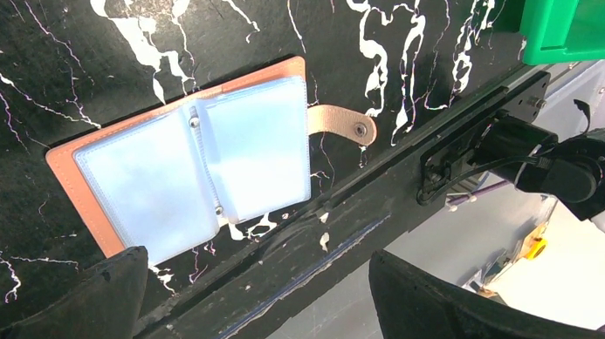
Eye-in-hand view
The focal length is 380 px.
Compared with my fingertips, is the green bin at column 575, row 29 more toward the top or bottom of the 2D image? top
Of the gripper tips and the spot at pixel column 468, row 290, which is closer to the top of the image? the gripper tips
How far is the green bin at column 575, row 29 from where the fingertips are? 388mm
